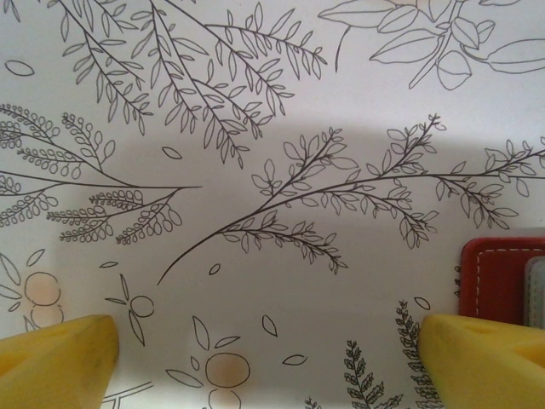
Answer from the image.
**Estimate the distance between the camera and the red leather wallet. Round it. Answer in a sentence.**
The depth at the red leather wallet is 9 cm.

